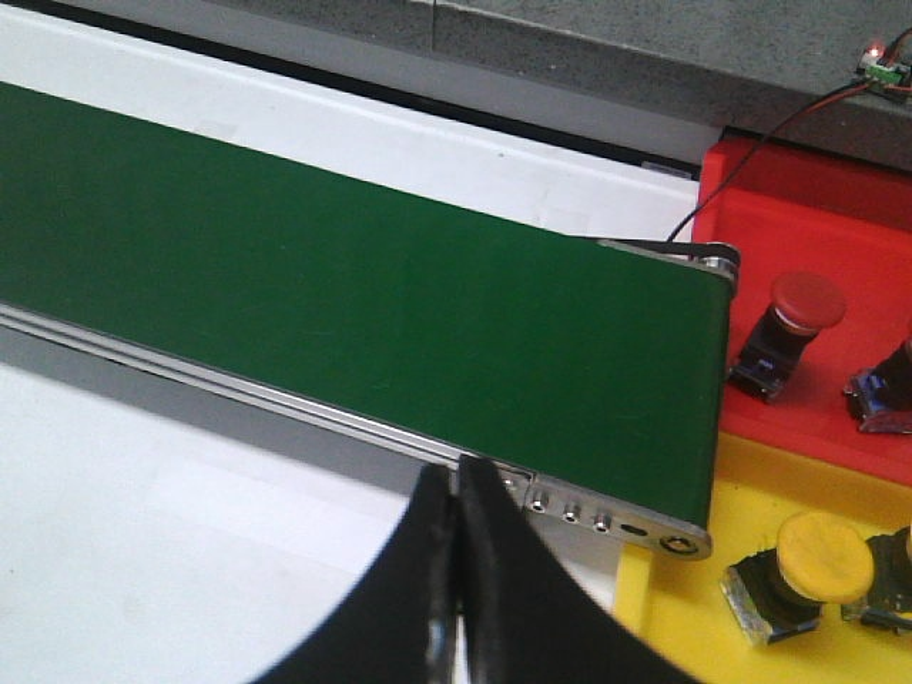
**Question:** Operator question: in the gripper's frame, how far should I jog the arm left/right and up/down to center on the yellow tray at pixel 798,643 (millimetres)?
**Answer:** Right 161mm, then down 189mm.

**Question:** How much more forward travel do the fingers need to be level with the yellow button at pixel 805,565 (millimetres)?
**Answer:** Approx. 135mm.

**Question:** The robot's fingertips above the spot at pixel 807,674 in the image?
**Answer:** Yes.

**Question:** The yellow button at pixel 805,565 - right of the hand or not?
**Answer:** Yes.

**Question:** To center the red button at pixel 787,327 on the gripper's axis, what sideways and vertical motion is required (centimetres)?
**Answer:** Right 17.1cm, then down 6.0cm.

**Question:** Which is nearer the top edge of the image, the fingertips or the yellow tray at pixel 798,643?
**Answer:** The fingertips.

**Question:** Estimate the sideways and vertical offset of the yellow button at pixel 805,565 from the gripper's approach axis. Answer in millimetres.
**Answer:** Right 138mm, then down 118mm.

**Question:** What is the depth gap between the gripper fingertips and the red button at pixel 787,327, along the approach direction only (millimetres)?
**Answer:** Approx. 251mm.

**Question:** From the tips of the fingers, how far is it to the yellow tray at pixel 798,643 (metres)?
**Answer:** Approx. 0.298m.

